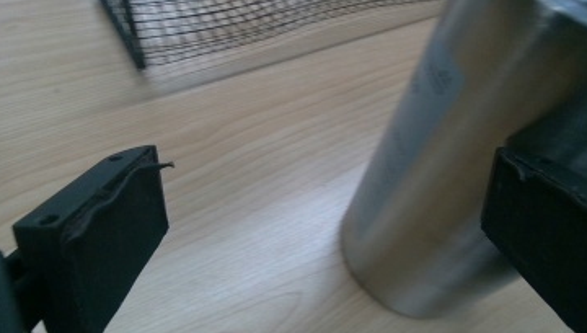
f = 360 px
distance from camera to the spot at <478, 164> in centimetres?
10.1 centimeters

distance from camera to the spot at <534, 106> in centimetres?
9.3 centimeters

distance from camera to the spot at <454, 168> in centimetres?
11.5 centimeters

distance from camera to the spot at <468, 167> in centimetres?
10.6 centimeters

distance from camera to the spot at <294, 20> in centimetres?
34.0 centimeters

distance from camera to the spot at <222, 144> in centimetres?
24.3 centimeters

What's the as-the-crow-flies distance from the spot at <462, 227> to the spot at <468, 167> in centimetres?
3.1 centimeters

